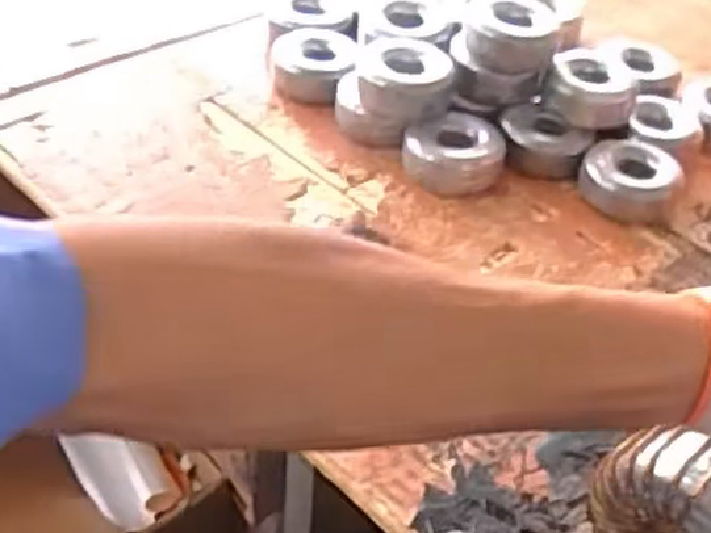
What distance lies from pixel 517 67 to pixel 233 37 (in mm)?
267

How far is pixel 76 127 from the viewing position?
0.775 metres

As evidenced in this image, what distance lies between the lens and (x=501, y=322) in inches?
14.82

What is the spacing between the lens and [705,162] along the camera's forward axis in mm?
775

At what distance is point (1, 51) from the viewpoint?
0.852 meters

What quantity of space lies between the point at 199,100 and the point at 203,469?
456mm

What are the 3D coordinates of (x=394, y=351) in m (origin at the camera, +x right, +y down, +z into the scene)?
(0.015, 0.031, 0.364)

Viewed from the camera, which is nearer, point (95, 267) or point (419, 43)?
point (95, 267)

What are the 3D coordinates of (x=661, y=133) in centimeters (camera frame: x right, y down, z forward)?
(24.2, -10.5, 78.2)

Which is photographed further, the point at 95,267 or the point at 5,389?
the point at 95,267

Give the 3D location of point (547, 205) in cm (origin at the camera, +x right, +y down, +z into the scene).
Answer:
(14.1, -4.5, 73.2)

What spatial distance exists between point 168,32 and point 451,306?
606 millimetres

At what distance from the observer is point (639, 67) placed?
85.4 cm

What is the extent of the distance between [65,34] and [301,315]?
615mm

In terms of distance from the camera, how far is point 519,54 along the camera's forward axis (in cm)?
75.3

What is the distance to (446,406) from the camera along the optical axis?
37.5 cm

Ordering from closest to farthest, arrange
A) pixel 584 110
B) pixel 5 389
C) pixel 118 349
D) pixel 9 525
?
pixel 5 389 < pixel 118 349 < pixel 584 110 < pixel 9 525

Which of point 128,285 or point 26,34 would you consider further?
point 26,34

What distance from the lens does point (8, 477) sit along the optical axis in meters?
1.091

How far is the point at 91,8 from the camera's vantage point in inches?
36.30

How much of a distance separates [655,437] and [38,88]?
2.014 ft

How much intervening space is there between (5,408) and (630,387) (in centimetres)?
22.4

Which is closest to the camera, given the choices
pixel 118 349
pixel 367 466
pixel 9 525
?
pixel 118 349
